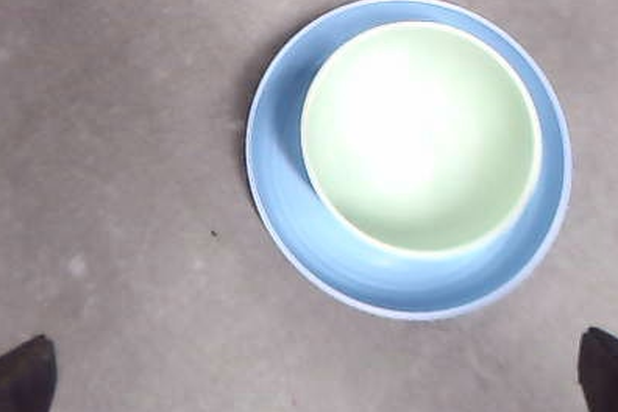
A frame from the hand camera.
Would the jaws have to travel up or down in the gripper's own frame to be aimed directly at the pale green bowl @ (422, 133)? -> down
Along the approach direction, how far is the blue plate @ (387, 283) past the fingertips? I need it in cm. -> 27.4
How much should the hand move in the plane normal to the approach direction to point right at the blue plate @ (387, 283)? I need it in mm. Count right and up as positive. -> (+39, -136)
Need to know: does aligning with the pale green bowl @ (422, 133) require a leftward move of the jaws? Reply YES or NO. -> NO.
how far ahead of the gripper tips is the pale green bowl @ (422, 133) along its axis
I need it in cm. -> 33.1
